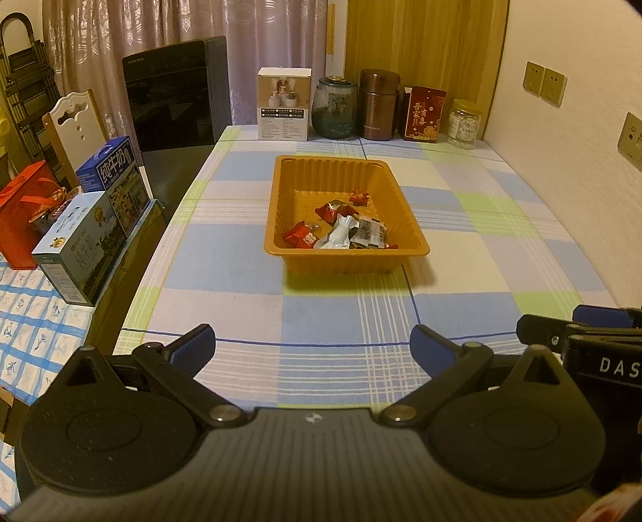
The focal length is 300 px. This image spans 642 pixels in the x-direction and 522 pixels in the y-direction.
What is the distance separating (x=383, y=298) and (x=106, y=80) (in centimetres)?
203.4

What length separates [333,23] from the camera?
867mm

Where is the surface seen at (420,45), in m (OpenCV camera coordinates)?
(0.312, -0.600, 0.671)

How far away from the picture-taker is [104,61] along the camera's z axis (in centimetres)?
121.0

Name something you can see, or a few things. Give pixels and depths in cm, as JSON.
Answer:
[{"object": "snack-holding orange tray", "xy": [280, 209], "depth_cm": 43.6}]

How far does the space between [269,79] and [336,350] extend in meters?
0.632

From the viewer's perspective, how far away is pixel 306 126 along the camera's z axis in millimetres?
730

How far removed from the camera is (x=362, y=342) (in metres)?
0.340

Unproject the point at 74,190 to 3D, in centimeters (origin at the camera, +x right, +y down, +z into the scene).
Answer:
(-79.6, -21.4, 75.4)

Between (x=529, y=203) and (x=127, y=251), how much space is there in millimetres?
1171

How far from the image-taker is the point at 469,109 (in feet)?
2.346

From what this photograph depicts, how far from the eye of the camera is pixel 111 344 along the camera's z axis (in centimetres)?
70.9

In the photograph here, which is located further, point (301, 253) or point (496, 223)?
point (496, 223)

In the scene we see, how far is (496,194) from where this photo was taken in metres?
0.610

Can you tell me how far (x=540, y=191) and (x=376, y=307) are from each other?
62.2 centimetres

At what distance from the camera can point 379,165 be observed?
0.550 m

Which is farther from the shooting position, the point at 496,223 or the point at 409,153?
the point at 409,153

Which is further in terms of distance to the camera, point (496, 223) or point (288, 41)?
point (288, 41)
